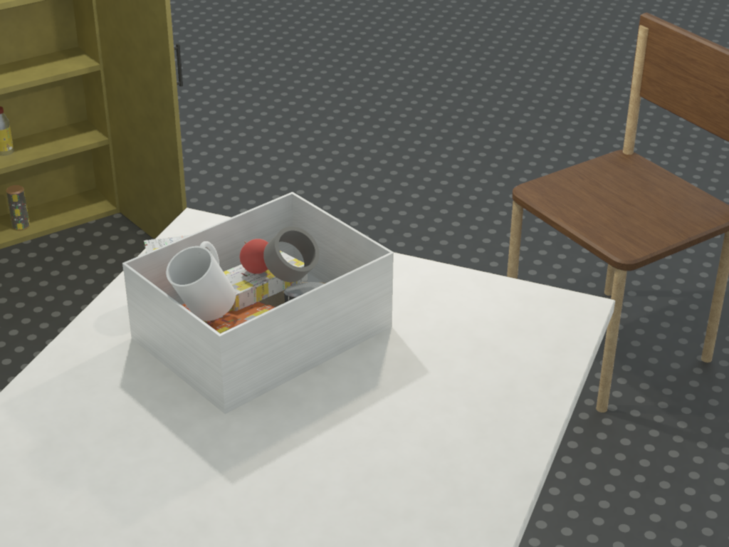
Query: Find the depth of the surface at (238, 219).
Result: The camera is 2.50 m from the surface at (238, 219).
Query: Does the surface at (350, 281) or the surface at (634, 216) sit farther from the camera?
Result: Looks like the surface at (634, 216).
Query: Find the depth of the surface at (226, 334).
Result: It's roughly 2.17 m from the lens.
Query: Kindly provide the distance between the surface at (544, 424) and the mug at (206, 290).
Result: Just about 0.64 m.
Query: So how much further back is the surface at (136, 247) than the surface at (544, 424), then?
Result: Estimated 1.67 m.
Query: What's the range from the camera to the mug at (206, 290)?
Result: It's 2.26 m away.
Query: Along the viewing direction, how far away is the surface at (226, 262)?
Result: Somewhere near 2.52 m.
